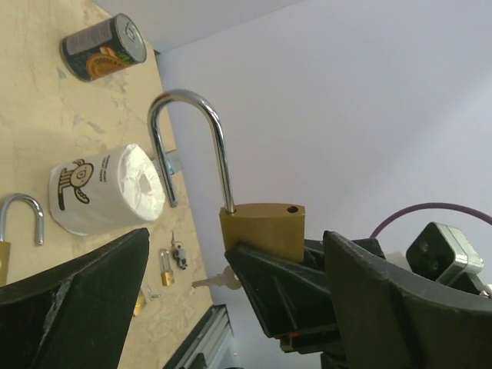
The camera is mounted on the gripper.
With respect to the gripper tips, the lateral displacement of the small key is 0.3 inches left.
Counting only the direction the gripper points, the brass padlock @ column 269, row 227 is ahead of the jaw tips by 1.2 inches.
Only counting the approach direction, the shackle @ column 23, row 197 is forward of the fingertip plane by 5.7 inches.
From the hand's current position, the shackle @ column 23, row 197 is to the left.
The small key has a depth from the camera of 9.7 inches.
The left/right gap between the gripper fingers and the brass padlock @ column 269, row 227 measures 0.8 inches right.
